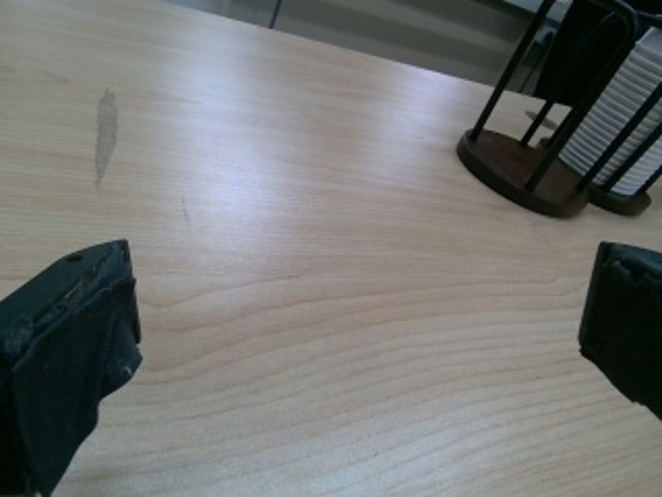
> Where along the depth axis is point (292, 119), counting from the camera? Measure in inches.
11.9 in
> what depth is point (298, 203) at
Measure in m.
0.228 m
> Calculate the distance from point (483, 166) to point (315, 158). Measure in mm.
135 mm
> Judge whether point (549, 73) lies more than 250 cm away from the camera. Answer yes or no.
No
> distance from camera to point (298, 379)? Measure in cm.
14.9 cm
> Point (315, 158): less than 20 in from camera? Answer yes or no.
Yes
